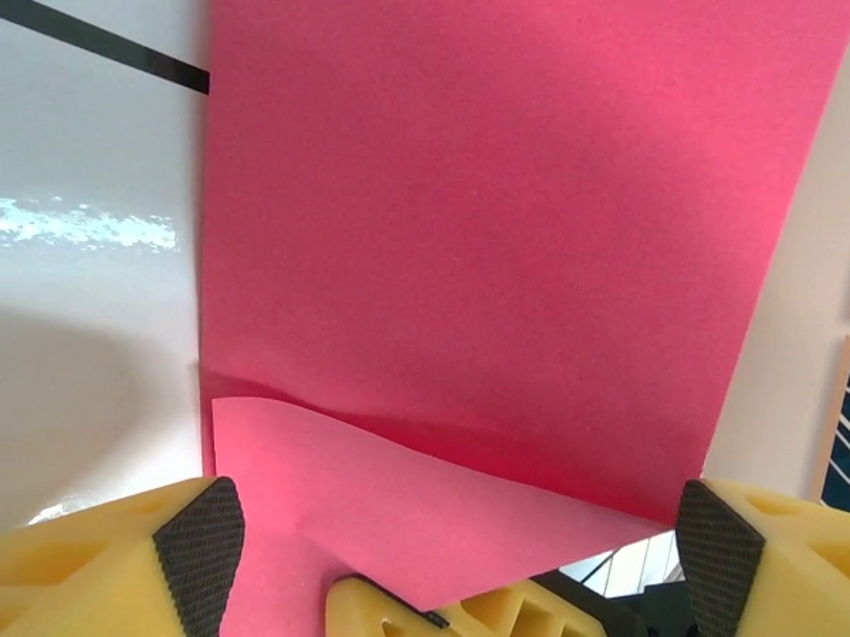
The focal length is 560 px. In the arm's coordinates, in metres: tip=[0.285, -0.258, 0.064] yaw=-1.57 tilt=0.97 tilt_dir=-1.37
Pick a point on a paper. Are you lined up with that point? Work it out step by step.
Paper: at (338, 501)
Spot straight below the gripper: (329, 445)
Offset right in the image ≈ 0.001 m
Offset up in the image ≈ -0.013 m
Image right, in the arm's axes = (cos(yaw), sin(yaw)) = (cos(-1.57), sin(-1.57)) = (0.001, -1.000)
Image up, in the arm's axes = (-sin(yaw), cos(yaw)) = (1.000, 0.001)
Move = offset right · image right + offset up · image up = 0.001 · (0.001, -1.000) + (-0.013) · (1.000, 0.001) = (-0.013, -0.001) m
Target = tip + move = (0.285, -0.258) + (-0.013, -0.001) = (0.272, -0.259) m
Distance to move = √((-0.013)² + (-0.001)²) = 0.013 m
Lined up (within 0.02 m)? 0.013 < 0.02, so yes
